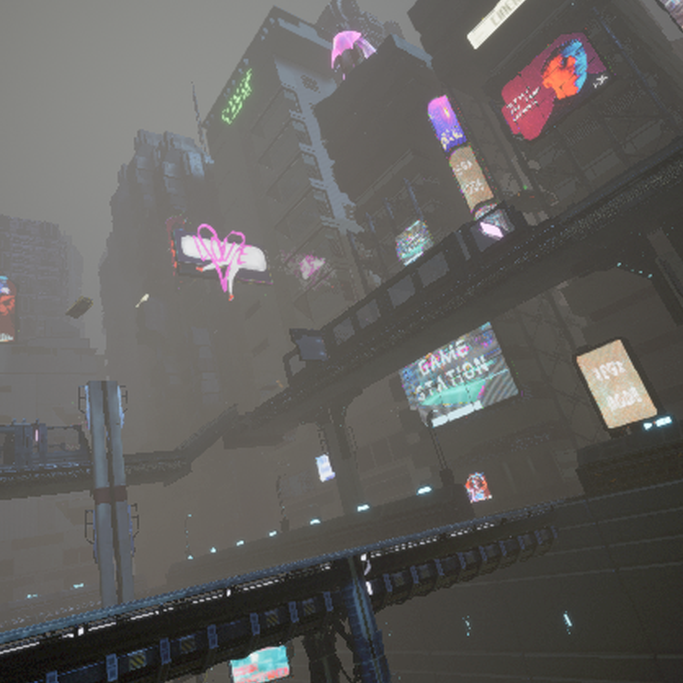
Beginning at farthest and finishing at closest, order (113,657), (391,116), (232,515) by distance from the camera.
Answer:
(232,515) → (391,116) → (113,657)

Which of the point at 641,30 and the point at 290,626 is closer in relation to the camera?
the point at 290,626

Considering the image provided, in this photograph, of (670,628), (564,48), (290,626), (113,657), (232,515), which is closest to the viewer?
(113,657)

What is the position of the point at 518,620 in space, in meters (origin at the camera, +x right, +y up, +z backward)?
(8.35, -13.45, -27.67)

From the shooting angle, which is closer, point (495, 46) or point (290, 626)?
point (290, 626)

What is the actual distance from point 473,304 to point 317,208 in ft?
126

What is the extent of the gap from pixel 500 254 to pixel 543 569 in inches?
617

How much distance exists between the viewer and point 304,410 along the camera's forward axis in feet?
150

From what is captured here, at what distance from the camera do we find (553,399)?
126ft

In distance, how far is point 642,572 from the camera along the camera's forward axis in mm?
23612

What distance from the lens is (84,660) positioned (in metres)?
12.4

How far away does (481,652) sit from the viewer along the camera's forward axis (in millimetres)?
29000

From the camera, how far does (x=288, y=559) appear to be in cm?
4187

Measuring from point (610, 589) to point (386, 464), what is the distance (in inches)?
1214

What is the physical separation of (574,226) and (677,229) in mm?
4315

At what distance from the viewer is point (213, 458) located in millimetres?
76948

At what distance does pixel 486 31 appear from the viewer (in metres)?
42.0

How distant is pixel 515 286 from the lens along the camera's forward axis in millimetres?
30721

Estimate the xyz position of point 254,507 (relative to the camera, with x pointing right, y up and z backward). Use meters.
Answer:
(-12.62, -22.81, -72.96)

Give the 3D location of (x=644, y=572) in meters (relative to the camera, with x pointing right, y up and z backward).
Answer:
(11.99, -9.24, -23.57)

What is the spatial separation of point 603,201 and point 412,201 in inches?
840

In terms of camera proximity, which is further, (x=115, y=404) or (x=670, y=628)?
(x=115, y=404)

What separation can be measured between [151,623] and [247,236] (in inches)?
2703
